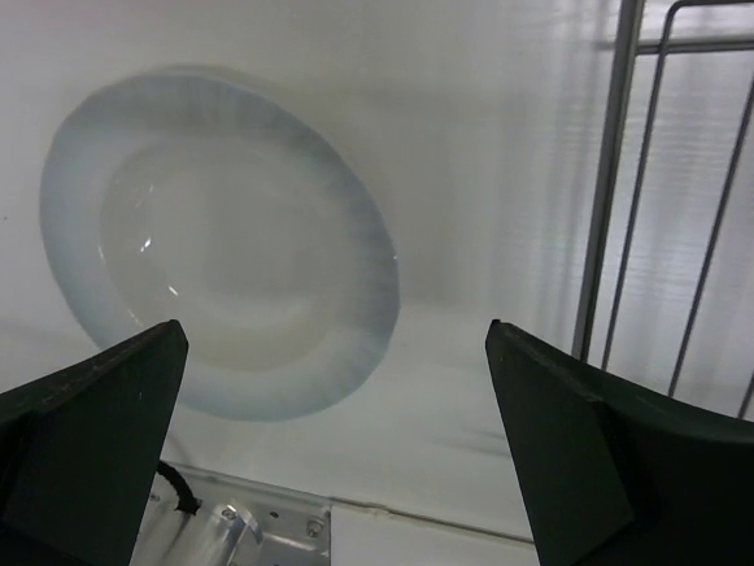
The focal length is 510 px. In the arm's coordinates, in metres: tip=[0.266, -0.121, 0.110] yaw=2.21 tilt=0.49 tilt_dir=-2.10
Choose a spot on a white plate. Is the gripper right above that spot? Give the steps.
White plate: at (197, 208)
Where the gripper would land: (383, 223)
Error right in the picture ≈ -0.098 m
Error up in the picture ≈ -0.002 m
Picture right, in the arm's axes = (cos(yaw), sin(yaw)) = (cos(2.21), sin(2.21)) = (-0.597, 0.803)
Picture up, in the arm's axes = (-sin(yaw), cos(yaw)) = (-0.803, -0.597)
Move = error right × picture right + error up × picture up = -0.098 × (-0.597, 0.803) + (-0.002) × (-0.803, -0.597) = (0.060, -0.078) m
New position = tip + move = (0.266, -0.121) + (0.060, -0.078) = (0.326, -0.199) m
Distance to move = √(0.060² + (-0.078)²) = 0.098 m
Lined up (within 0.02 m)? 0.098 ≥ 0.02, so no
